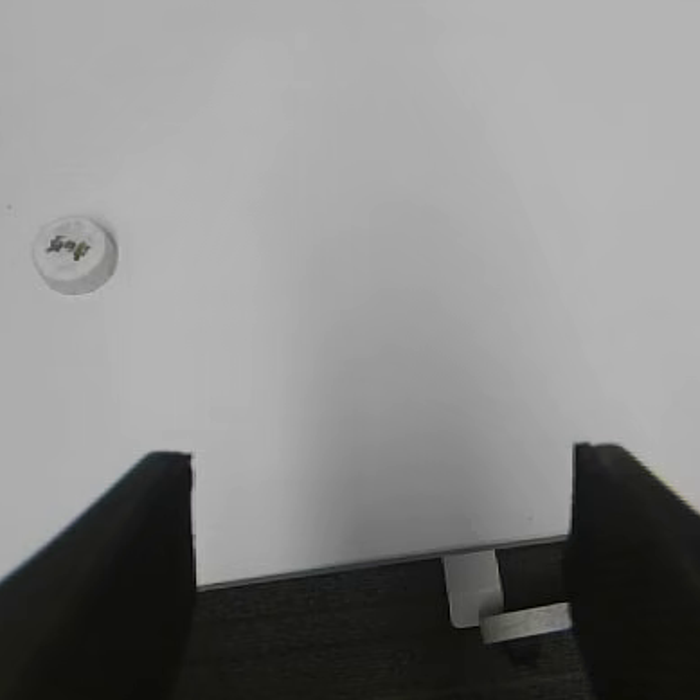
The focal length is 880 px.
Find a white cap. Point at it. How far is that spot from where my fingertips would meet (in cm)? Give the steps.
Where the fingertips would meet: pixel (388, 513), depth: about 12.1 cm
White cap: pixel (74, 249), depth: about 35.2 cm
Forward = object depth - fingertip depth = 35.2 - 12.1 = 23.1 cm
Right of the fingertips: about -12.7 cm
Down from the fingertips: about -5.7 cm
Total distance = sqrt(forward^2 + right^2 + down^2) = sqrt(23.1^2 + (-12.7)^2 + (-5.7)^2) = 27.0 cm
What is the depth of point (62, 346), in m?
0.345
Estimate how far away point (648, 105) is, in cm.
39.6
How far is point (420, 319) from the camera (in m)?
0.355
